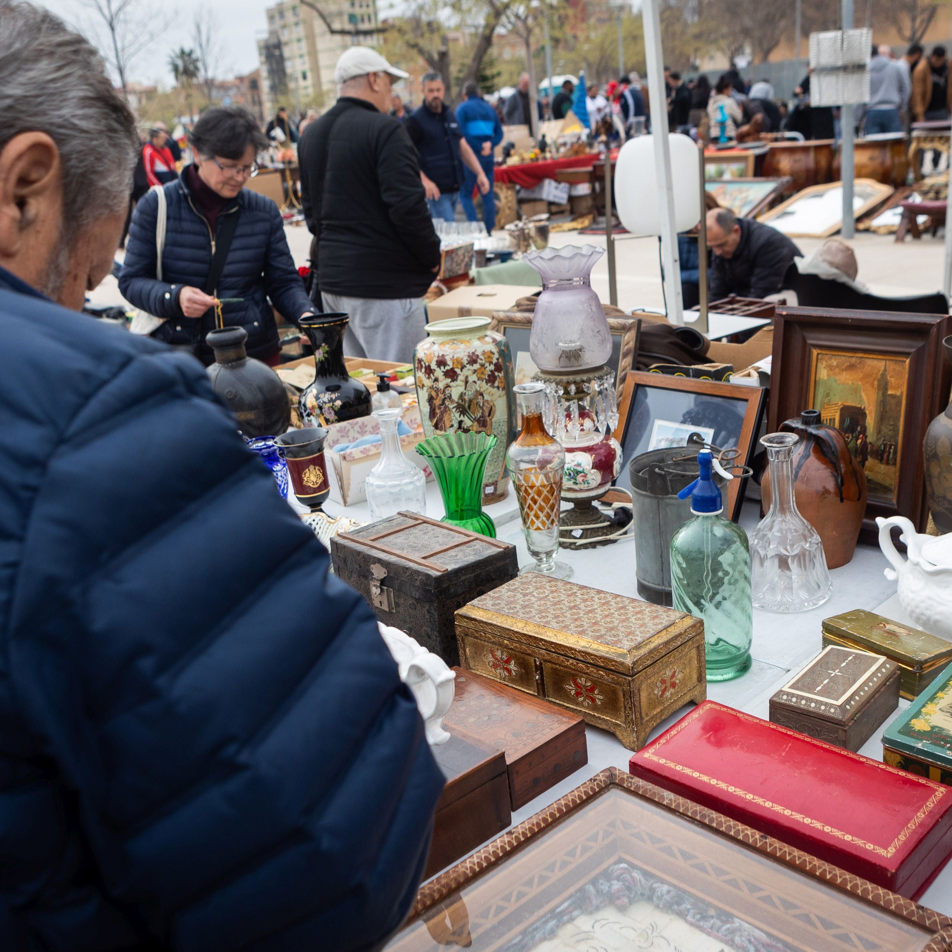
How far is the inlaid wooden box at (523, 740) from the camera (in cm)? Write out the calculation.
Opposite edges: (455, 666), (552, 786)
Real size ~ 20.3 cm
Size in pixels = sqrt((552 - 455)**2 + (786 - 666)**2) = 154 px
Focal length ~ 950 px
Distance = focal length * real size / size in pixels = 950 * 20.3 / 154 = 125.2 cm
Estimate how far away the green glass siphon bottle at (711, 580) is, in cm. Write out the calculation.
Opposite edges: (703, 449), (716, 681)
Real size ~ 35.3 cm
Size in pixels = sqrt((716 - 703)**2 + (681 - 449)**2) = 232 px
Distance = focal length * real size / size in pixels = 950 * 35.3 / 232 = 144.5 cm
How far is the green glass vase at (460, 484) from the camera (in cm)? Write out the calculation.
Opposite edges: (456, 432), (456, 526)
Real size ~ 18.0 cm
Size in pixels = 526 - 432 = 94 px
Distance = focal length * real size / size in pixels = 950 * 18.0 / 94 = 181.9 cm
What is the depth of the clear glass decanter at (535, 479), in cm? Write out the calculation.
Opposite edges: (534, 380), (545, 575)
Real size ~ 36.6 cm
Size in pixels = sqrt((545 - 534)**2 + (575 - 380)**2) = 195 px
Distance = focal length * real size / size in pixels = 950 * 36.6 / 195 = 178.3 cm
